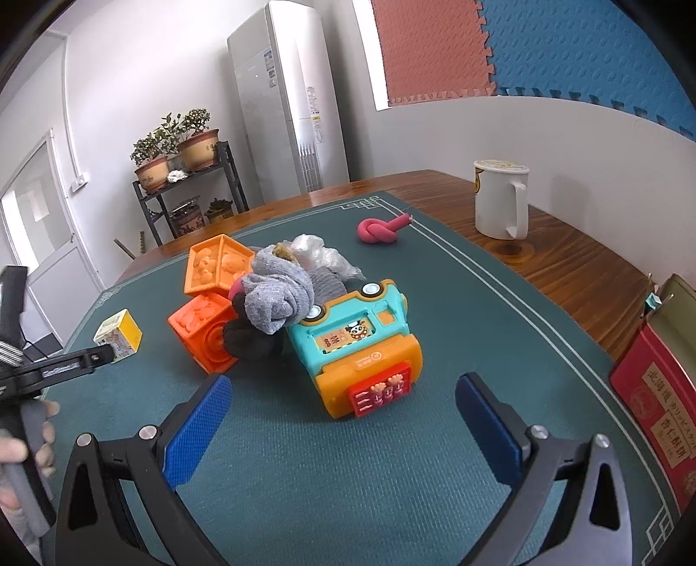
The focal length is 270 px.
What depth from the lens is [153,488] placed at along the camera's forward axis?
0.131ft

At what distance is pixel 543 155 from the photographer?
1.100ft

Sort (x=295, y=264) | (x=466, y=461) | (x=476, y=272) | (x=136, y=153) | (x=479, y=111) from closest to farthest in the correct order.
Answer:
(x=466, y=461) < (x=295, y=264) < (x=476, y=272) < (x=479, y=111) < (x=136, y=153)

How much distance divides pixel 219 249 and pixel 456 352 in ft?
0.758

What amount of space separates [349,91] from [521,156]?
3.819 feet

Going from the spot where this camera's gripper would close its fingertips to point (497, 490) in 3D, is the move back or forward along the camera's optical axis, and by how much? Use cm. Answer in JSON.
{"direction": "back", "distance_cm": 2.5}

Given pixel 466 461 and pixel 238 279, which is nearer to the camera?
pixel 466 461

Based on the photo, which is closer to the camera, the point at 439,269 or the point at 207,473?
the point at 207,473

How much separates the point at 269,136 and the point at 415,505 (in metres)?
1.467

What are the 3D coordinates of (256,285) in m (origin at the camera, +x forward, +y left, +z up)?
(0.154, 0.051, 0.006)

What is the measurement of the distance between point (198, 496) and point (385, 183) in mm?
709

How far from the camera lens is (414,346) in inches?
6.06

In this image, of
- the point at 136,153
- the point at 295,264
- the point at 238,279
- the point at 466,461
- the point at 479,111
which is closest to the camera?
the point at 466,461

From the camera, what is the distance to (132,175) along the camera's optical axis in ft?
4.439

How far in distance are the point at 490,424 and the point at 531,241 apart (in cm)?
35.6

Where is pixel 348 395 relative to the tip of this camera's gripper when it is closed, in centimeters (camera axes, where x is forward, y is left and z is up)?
(1.8, -0.3, -2.2)

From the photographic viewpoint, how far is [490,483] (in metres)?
0.109

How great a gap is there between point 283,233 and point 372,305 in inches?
13.21

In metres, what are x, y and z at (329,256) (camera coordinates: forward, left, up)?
(0.267, 0.012, 0.039)

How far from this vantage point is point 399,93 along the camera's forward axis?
75.3 cm

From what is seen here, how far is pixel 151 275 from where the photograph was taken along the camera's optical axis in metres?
0.464

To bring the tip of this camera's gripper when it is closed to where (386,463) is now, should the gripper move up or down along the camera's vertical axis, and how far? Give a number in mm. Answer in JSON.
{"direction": "down", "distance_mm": 66}

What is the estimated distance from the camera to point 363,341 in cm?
16.2

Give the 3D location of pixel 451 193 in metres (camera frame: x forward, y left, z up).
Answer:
(0.517, -0.239, 0.219)

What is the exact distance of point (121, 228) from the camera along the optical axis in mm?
1514

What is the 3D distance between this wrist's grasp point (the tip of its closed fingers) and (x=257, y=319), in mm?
56
